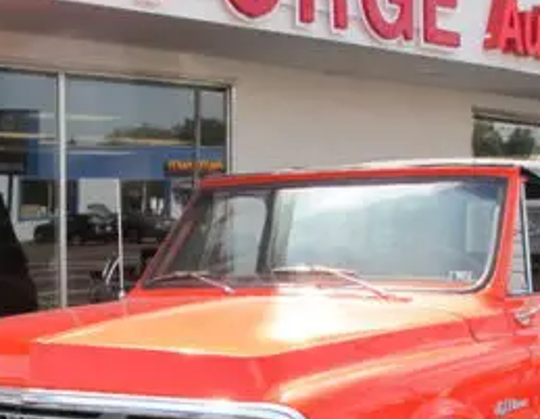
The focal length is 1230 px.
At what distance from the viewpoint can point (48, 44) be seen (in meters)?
8.16

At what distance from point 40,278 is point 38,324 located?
4.17 meters

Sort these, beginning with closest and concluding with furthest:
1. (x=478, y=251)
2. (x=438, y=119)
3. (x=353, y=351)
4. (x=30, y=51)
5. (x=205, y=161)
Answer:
(x=353, y=351), (x=478, y=251), (x=30, y=51), (x=205, y=161), (x=438, y=119)

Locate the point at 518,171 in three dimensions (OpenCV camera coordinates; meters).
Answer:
(1.00, -0.15, 5.17)

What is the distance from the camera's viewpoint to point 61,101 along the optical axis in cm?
843

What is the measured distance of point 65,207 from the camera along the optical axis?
863cm

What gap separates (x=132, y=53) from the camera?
8.75 metres

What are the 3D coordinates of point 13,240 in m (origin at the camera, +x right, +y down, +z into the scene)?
(-1.76, 0.21, 8.35)

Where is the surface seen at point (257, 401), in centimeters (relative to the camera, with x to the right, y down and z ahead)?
(-3, 54, 345)

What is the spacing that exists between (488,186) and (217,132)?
4908 millimetres

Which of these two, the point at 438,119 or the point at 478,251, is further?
the point at 438,119

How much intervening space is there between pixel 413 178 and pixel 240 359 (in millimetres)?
1917

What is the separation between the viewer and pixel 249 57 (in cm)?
952

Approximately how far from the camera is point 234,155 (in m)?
9.85

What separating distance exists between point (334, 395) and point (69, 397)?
809 millimetres

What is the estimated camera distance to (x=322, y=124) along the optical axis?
1073 centimetres

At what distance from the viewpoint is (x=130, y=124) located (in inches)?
357

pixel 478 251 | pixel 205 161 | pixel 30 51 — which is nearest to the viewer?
pixel 478 251

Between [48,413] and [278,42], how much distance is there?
5273mm

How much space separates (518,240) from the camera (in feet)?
16.4

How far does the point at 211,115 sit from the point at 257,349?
20.5 feet

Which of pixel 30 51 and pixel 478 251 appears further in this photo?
pixel 30 51

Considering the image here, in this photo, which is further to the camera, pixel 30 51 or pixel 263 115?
pixel 263 115
